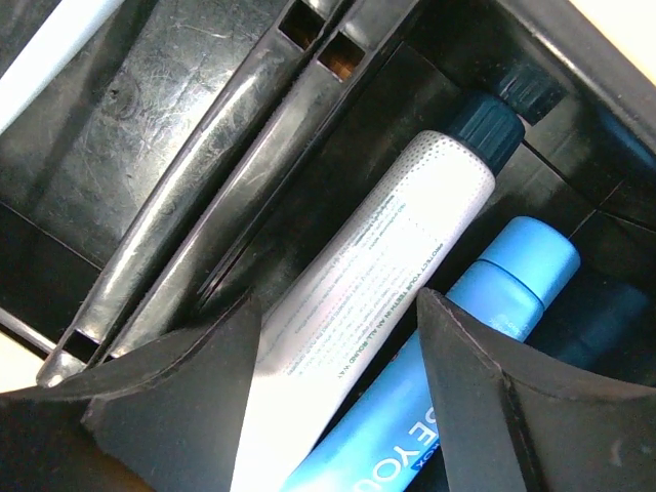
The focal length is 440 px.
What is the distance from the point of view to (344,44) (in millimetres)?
86

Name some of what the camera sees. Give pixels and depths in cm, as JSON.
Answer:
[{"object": "blue tube", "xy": [498, 287], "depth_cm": 14.0}, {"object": "white tube", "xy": [396, 226], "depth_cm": 12.8}]

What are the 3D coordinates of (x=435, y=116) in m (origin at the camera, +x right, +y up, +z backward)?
(0.039, 0.047, -0.158)

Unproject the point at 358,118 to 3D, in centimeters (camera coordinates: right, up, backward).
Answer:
(1.1, 4.6, -15.9)

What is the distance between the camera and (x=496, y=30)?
0.315 feet

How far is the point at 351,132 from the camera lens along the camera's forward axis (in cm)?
16.1

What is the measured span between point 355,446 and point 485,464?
68 mm

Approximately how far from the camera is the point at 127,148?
16.8 centimetres

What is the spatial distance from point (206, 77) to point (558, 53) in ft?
0.39

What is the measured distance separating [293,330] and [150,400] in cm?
6.9

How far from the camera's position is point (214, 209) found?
0.09 metres

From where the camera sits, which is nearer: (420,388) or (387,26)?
(387,26)

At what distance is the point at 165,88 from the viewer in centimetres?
16.1

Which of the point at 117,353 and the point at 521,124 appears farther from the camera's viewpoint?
the point at 521,124

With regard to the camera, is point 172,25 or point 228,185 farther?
point 172,25

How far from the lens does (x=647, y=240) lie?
0.439 feet

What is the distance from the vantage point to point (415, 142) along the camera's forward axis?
0.13 m

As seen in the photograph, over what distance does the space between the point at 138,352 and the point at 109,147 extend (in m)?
0.11
